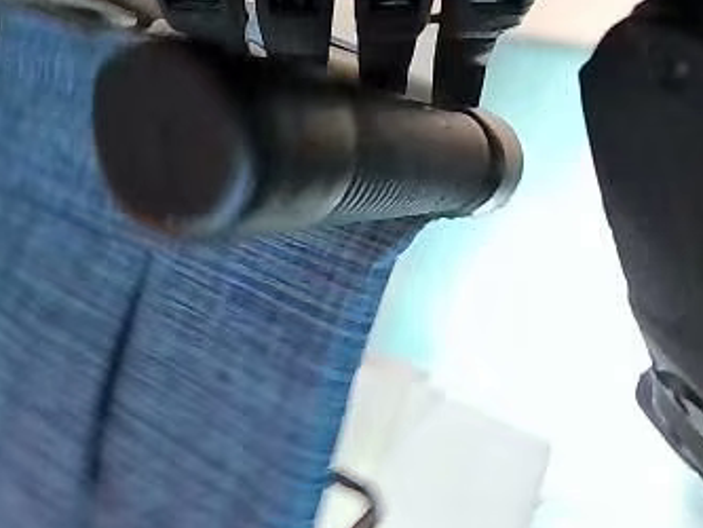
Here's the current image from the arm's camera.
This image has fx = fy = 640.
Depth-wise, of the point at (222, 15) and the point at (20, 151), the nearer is the point at (222, 15).
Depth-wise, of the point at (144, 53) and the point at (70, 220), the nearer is the point at (144, 53).
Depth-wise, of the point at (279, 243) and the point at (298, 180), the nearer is the point at (298, 180).
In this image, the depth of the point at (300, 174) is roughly 0.103 m.
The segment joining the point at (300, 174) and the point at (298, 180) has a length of 0.001 m.
